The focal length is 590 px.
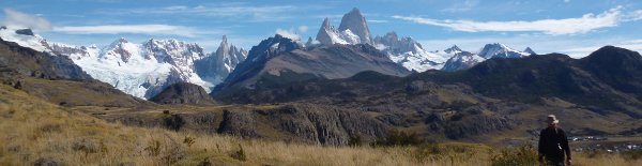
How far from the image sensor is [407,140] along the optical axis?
42656 mm

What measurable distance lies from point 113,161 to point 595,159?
23243 millimetres

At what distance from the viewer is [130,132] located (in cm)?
2466

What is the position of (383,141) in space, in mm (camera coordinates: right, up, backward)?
(3950, -3713, -37406)

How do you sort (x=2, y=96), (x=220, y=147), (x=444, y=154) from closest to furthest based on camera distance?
(x=220, y=147)
(x=444, y=154)
(x=2, y=96)

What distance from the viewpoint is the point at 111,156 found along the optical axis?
51.4 ft

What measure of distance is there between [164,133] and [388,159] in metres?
10.6

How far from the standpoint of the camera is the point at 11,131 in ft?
70.8

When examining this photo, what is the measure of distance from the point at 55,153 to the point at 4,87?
1718 inches

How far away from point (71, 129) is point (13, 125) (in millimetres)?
2408

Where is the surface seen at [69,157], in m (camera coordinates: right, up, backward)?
(-6.51, -1.93, -15.31)

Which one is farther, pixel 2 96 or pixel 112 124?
pixel 2 96

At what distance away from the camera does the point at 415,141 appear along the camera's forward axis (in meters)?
43.5

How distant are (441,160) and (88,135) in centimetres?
1255

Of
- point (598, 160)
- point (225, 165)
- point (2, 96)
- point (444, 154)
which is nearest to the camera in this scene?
point (225, 165)

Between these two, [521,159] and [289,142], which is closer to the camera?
[521,159]

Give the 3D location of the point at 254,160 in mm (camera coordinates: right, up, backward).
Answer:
(-1888, -2175, -16734)

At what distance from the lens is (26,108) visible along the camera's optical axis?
106 feet

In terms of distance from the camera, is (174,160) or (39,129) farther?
(39,129)

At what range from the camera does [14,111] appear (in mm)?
29266

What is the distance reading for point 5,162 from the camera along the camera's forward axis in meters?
15.0

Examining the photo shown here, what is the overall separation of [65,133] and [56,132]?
57cm

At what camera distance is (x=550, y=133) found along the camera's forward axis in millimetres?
18797
